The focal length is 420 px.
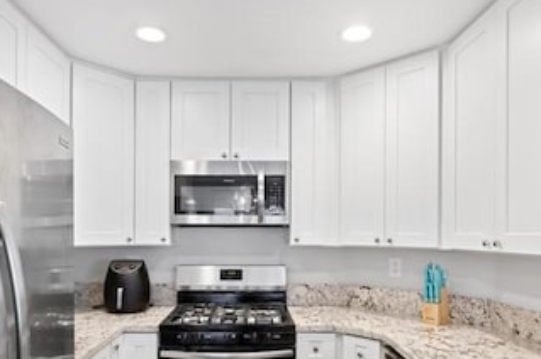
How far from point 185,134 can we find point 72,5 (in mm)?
991

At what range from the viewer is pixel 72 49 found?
2416mm

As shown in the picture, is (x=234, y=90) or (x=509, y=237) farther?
(x=234, y=90)

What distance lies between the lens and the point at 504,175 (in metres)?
1.81

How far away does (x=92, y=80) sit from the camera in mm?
2603

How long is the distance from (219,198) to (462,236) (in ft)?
4.63

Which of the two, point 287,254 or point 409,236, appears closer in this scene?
point 409,236

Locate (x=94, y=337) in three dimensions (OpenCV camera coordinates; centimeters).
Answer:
(-87, 78, 193)

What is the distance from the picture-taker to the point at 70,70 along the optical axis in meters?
2.51

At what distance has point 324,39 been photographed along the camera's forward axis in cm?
233

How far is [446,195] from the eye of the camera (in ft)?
7.44

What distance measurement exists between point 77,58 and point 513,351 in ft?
8.86

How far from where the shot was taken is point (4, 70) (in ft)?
5.96

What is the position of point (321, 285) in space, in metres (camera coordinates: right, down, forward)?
(0.35, 0.78, 2.96)

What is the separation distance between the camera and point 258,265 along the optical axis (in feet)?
9.72

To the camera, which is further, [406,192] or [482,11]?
[406,192]

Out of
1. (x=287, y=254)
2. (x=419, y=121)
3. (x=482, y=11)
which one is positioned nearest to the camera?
(x=482, y=11)

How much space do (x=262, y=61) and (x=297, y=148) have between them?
573mm

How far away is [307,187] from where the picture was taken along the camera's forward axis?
2.78 m

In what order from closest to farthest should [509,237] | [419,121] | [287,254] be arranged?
[509,237] < [419,121] < [287,254]

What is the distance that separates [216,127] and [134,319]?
51.4 inches

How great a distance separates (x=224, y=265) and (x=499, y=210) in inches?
69.6

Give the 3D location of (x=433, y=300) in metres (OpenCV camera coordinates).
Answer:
(0.91, 0.70, 2.36)
